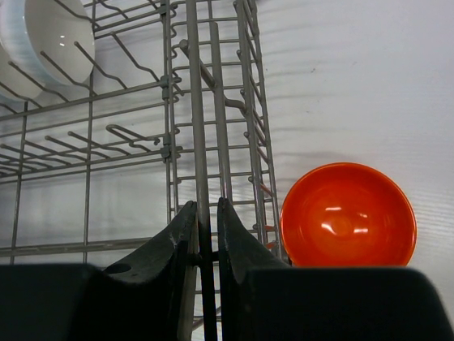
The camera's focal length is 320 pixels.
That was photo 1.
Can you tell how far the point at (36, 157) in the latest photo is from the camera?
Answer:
16.8 inches.
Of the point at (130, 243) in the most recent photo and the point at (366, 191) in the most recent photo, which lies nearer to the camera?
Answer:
The point at (366, 191) in the most recent photo.
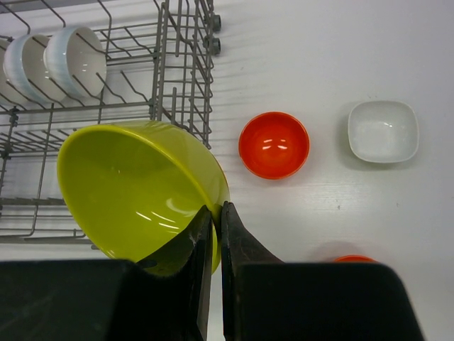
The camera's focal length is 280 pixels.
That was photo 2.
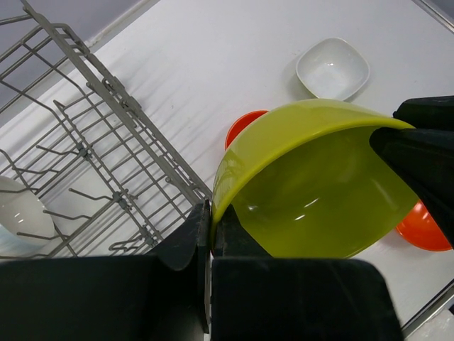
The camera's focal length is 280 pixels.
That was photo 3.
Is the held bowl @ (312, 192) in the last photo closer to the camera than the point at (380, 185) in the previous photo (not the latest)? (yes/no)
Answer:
Yes.
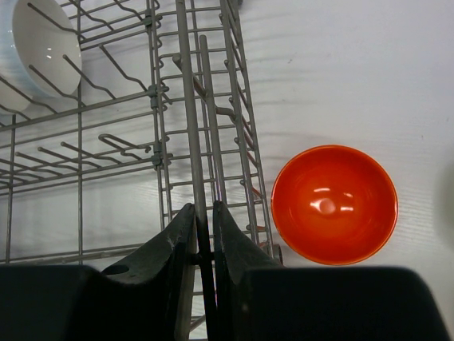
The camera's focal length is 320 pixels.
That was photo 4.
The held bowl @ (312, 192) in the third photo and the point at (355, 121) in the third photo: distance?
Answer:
3.7 inches.
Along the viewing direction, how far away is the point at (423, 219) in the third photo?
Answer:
16.1 inches.
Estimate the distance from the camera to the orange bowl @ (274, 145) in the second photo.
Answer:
18.8 inches.
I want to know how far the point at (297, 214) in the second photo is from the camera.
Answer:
18.6 inches.
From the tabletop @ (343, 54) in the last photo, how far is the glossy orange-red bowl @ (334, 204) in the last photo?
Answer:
6.9 inches.
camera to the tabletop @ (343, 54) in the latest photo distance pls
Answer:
14.5 inches.
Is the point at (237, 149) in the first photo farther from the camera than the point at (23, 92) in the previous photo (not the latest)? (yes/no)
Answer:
No.
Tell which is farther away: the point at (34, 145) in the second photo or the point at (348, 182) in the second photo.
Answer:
The point at (34, 145) in the second photo.
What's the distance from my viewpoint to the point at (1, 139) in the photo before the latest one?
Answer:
19.9 inches.
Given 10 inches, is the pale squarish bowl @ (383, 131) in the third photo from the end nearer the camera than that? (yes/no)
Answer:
No.
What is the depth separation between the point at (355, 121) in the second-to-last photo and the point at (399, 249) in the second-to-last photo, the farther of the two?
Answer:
12.8 inches.
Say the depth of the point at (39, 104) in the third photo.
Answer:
18.7 inches.
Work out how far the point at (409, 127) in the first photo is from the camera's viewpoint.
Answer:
12.8 inches.
